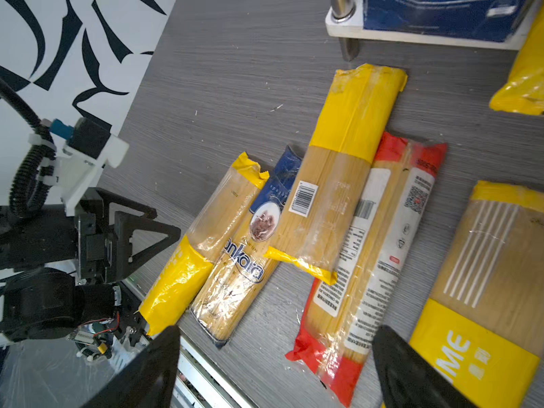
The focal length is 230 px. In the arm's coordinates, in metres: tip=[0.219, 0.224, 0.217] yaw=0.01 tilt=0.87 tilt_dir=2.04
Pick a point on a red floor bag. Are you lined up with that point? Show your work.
Red floor bag: pixel (364, 269)
Spot straight below the gripper: (350, 301)
Error right in the picture ≈ 0.017 m
Error up in the picture ≈ 0.029 m
Picture right, in the arm's axes = (cos(yaw), sin(yaw)) = (cos(0.01), sin(0.01)) = (1.000, 0.010)
Picture up, in the arm's axes = (-sin(yaw), cos(yaw)) = (-0.010, 1.000)
Move = error right × picture right + error up × picture up = 0.017 × (1.000, 0.010) + 0.029 × (-0.010, 1.000) = (0.017, 0.029) m
Goal = tip + move = (0.219, 0.224) + (0.017, 0.029) = (0.236, 0.253) m
Distance to move = √(0.017² + 0.029²) = 0.034 m
Lined up (within 0.02 m)? 0.034 ≥ 0.02, so no
